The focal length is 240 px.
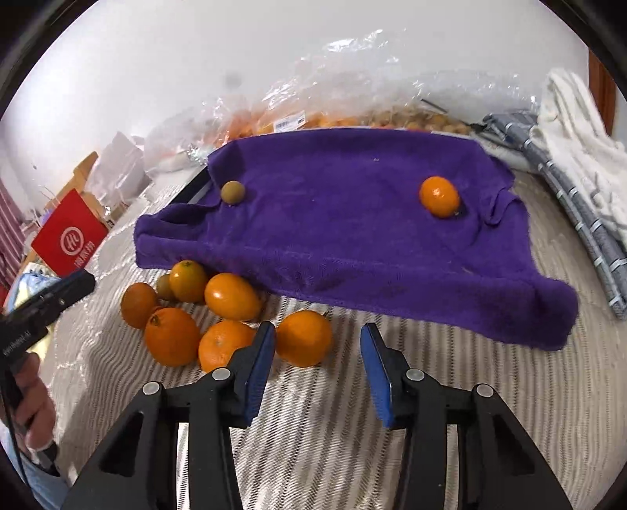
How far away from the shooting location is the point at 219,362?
0.381 feet

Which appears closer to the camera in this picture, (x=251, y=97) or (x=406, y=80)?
(x=406, y=80)

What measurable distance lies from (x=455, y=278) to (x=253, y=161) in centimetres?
29.0

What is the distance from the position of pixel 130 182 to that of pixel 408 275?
647 millimetres

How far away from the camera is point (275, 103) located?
32.6 cm

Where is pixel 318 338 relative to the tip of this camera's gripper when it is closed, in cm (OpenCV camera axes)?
(-0.1, 0.0, -0.9)

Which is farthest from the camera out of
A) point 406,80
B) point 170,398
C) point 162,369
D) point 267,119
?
point 267,119

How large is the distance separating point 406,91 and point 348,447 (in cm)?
39.5

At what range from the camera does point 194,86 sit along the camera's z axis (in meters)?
0.375

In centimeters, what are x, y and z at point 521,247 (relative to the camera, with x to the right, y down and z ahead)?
(13.3, -1.3, 11.6)

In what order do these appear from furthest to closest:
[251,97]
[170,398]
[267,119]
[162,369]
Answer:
[251,97] > [267,119] > [162,369] > [170,398]

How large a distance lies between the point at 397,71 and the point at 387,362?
0.367 meters

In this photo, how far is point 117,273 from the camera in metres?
0.233

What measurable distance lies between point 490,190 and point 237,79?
1.582 feet

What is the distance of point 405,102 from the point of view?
0.270m

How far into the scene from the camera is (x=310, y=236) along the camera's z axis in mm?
195

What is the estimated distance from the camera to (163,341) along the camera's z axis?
4.92 inches

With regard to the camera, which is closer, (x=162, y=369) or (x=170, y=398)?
(x=170, y=398)

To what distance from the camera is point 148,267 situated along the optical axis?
0.724 ft

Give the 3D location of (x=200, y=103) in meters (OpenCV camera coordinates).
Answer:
(-0.225, -0.315, 0.346)

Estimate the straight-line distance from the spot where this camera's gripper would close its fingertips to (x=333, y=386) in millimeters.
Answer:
32

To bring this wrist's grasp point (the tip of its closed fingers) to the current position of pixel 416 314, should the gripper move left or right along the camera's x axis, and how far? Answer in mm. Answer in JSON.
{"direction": "right", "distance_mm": 59}

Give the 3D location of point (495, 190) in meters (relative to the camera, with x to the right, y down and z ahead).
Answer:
(0.147, -0.063, 0.153)

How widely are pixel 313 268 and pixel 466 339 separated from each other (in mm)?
105

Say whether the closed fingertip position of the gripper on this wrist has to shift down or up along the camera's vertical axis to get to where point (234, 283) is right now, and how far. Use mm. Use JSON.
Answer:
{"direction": "up", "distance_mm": 26}

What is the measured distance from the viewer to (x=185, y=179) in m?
0.351

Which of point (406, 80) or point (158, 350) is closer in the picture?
point (158, 350)
